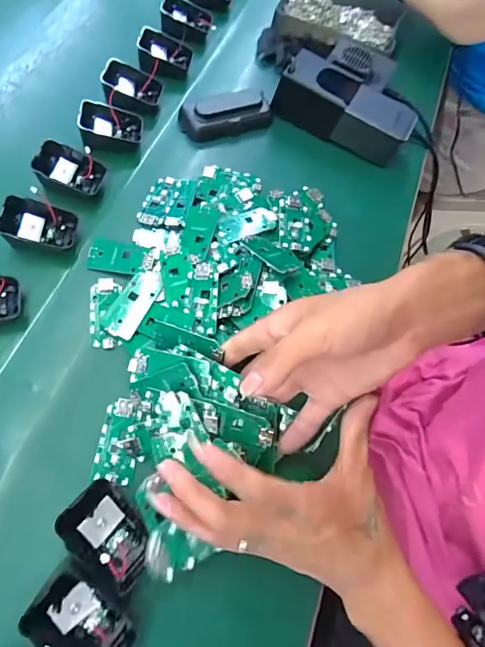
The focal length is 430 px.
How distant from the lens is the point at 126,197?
0.574 m

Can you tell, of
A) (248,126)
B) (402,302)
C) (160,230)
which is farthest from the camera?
(248,126)

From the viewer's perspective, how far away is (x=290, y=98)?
0.467m

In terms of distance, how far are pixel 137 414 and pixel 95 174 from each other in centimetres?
25.5

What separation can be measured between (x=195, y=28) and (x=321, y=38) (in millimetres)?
168

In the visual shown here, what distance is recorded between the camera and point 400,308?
0.280 metres

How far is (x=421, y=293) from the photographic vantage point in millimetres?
287

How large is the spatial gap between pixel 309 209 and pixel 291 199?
21 millimetres

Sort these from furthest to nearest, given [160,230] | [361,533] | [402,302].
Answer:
[160,230], [361,533], [402,302]

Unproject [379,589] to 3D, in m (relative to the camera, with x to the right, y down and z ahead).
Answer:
(0.085, 0.166, 0.311)

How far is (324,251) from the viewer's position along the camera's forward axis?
44.3 cm

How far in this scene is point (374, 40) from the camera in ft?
1.762

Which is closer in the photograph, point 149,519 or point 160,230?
point 149,519

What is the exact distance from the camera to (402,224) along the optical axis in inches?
22.89

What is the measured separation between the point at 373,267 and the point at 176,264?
1.115ft

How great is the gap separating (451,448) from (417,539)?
0.087m

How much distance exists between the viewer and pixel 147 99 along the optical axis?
47.5cm

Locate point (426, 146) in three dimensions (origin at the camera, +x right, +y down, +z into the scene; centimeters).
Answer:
(22.8, -22.4, 53.3)

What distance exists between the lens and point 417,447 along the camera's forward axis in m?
0.443

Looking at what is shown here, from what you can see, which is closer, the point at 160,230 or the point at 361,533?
the point at 361,533

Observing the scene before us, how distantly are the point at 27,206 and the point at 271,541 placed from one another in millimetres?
342

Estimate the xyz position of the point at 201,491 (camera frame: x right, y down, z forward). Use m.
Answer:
(-0.028, 0.104, 0.286)

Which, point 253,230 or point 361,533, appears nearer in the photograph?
point 361,533
